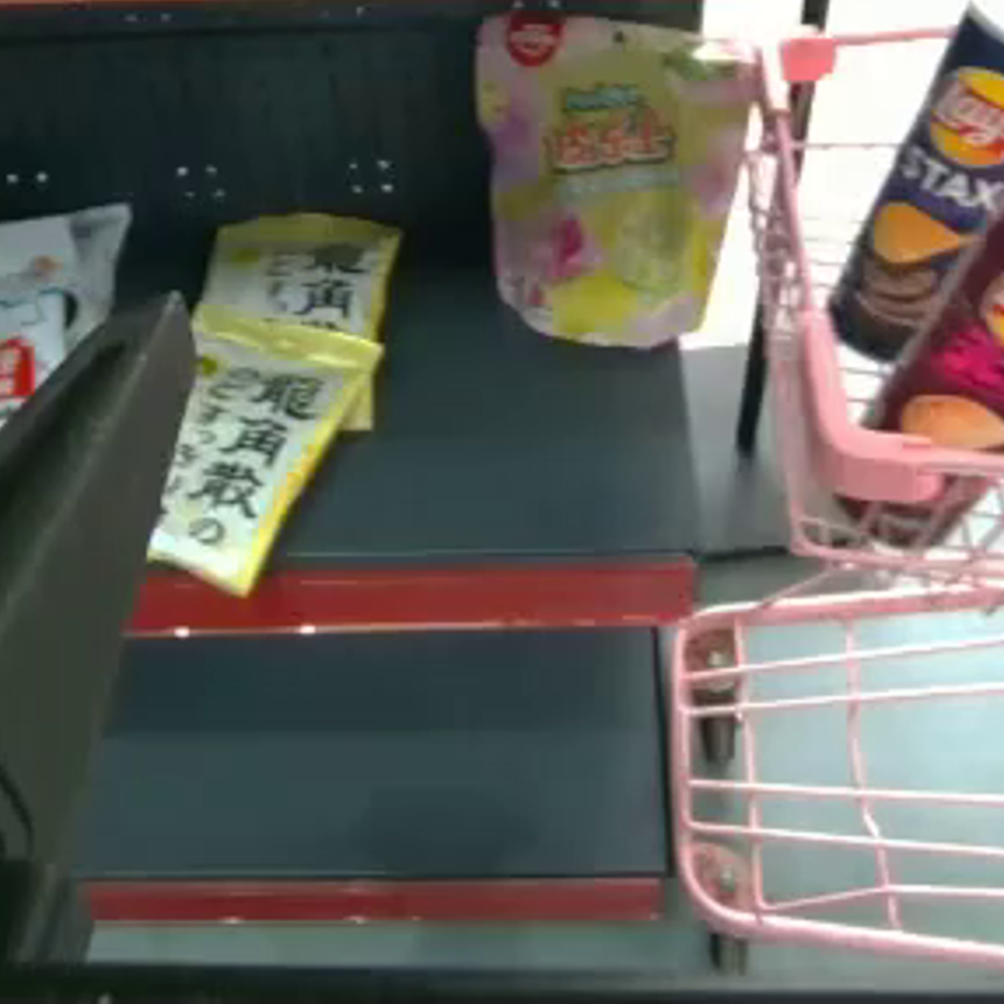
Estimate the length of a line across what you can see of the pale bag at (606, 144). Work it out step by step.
Actual span: about 20.5 cm
Opposite edges: (586, 345), (619, 21)
Span in the image = sqrt((619 - 586)^2 + (345 - 21)^2) = 326 px
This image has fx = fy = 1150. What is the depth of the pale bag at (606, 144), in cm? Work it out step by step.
Distance from the camera = focal length * actual span / span in the image = 1150 * 20.5 / 326 = 72.3 cm
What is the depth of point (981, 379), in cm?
47.1
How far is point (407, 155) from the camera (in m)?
0.805
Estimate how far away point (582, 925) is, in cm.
101.0
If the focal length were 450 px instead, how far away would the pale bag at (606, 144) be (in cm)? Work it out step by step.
Distance from the camera = focal length * actual span / span in the image = 450 * 20.5 / 326 = 28.3 cm
